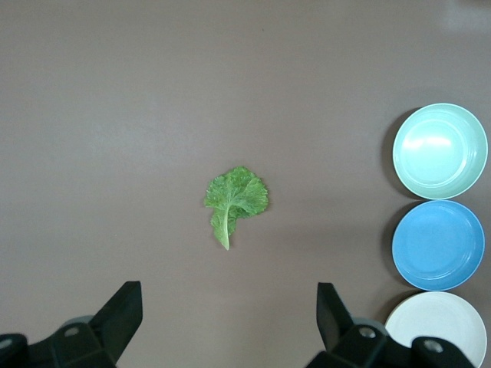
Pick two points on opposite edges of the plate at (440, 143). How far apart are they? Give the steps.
Physical size ≈ 19.6 cm
Edges: (440, 103), (440, 198)
Size in pixels = 198 - 103 = 95 px
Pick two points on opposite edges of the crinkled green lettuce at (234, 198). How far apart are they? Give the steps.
Physical size ≈ 14.2 cm
Edges: (211, 224), (255, 176)
Size in pixels = √((255 - 211)² + (224 - 176)²) = 65 px
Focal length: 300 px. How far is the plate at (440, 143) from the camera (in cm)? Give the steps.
Depth = focal length · physical size / size in pixels = 300 · 19.6 / 95 = 61.9 cm
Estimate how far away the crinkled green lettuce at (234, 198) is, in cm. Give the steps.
Depth = focal length · physical size / size in pixels = 300 · 14.2 / 65 = 65.5 cm
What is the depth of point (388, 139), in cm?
63.1
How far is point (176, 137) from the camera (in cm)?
62.5
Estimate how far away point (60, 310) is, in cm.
65.0
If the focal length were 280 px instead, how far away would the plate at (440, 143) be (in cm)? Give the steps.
Depth = focal length · physical size / size in pixels = 280 · 19.6 / 95 = 57.8 cm
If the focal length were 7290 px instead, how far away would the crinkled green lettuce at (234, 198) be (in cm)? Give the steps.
Depth = focal length · physical size / size in pixels = 7290 · 14.2 / 65 = 1592.6 cm
